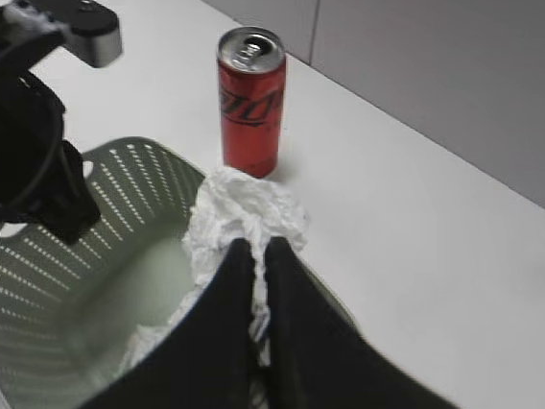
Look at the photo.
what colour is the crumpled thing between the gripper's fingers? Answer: it's white.
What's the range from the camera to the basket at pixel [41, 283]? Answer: 36.7 centimeters
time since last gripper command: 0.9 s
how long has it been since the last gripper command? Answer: it's been 0.9 s since the last gripper command.
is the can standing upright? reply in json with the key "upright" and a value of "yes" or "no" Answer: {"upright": "yes"}
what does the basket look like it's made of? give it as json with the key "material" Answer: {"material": "plastic"}
